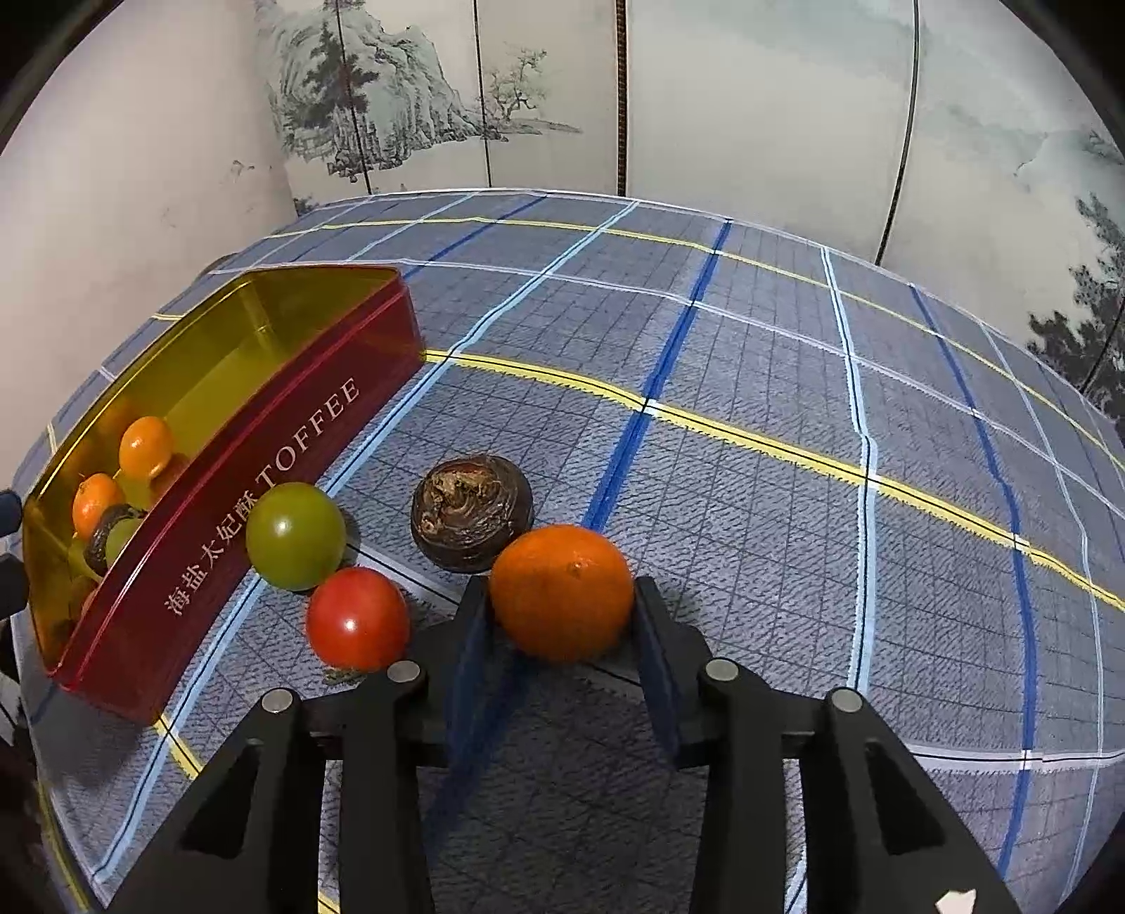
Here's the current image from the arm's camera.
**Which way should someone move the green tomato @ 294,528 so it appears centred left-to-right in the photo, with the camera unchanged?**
right

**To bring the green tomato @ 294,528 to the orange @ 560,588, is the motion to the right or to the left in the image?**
right

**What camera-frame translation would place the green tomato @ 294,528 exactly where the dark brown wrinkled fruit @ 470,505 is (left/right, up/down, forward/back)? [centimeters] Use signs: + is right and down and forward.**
[5.4, -0.7, 1.2]

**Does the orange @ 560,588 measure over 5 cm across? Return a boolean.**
False

